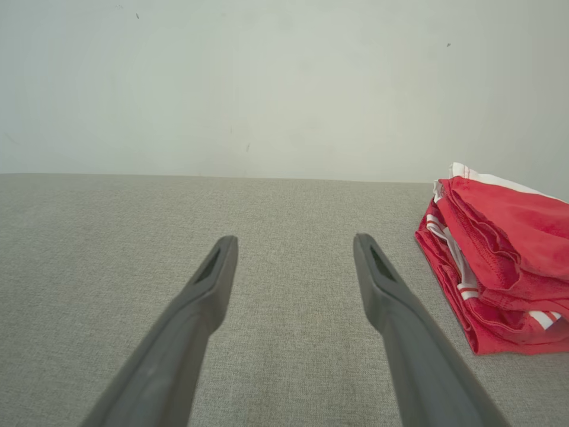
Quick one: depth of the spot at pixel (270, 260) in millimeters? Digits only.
288
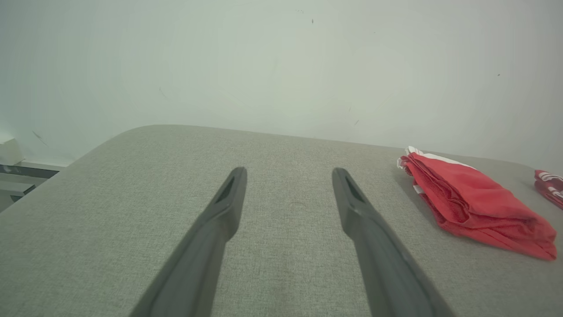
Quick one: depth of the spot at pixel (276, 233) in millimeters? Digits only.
239
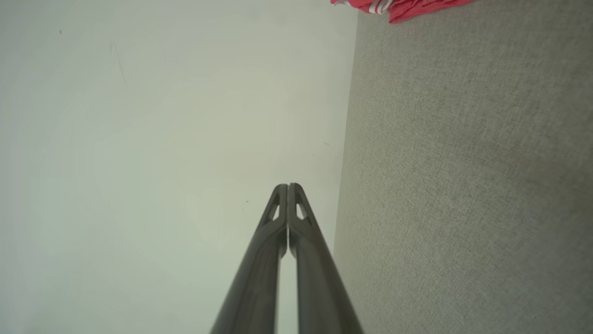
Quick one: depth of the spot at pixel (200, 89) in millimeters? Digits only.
415
